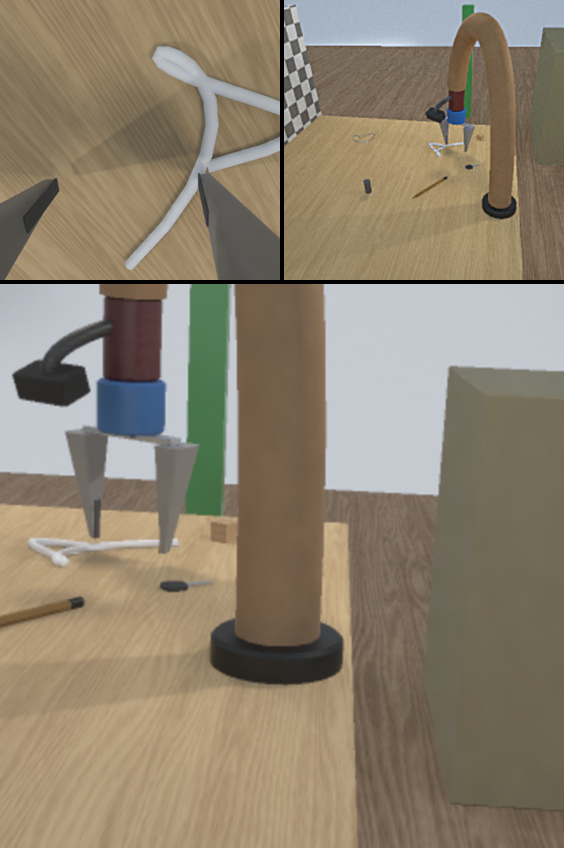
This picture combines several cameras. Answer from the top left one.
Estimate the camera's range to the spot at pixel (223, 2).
Roughly 12.9 cm from the viewpoint.
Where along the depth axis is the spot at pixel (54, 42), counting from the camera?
It's 14.2 cm away.
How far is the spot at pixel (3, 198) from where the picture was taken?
It's 17.4 cm away.
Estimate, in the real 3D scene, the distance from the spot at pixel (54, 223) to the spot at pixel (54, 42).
It comes to 10.5 cm.
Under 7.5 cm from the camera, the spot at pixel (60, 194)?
Nope
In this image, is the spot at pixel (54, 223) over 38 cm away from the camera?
Nope
